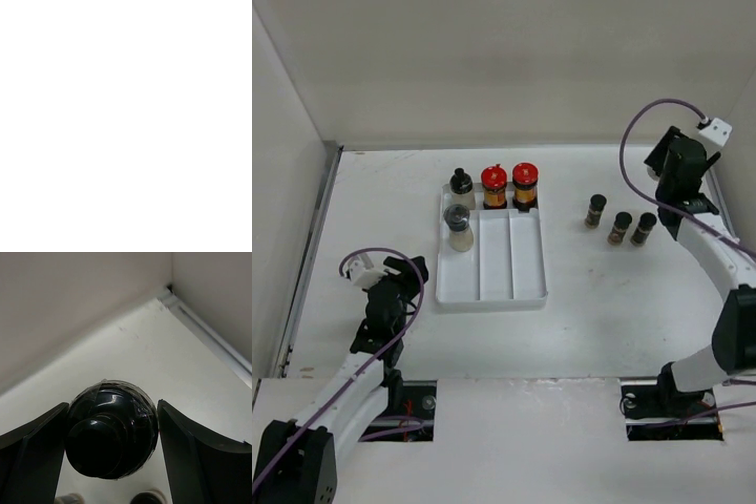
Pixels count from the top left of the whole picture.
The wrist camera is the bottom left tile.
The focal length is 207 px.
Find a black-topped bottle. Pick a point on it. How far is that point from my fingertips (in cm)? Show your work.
Where the fingertips would meet: at (113, 406), depth ≈ 14.9 cm
Black-topped bottle: at (110, 431), depth ≈ 9.6 cm
Ahead = object depth - fingertip depth = 9.6 - 14.9 = -5.3 cm
Right of the fingertips ≈ 0.0 cm
Down from the fingertips ≈ 0.5 cm
Distance = sqrt(ahead^2 + right^2 + down^2) = sqrt((-5.3)^2 + 0.0^2 + 0.5^2) = 5.3 cm
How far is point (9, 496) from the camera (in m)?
0.070
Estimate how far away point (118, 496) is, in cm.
32.9
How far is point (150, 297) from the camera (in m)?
0.486
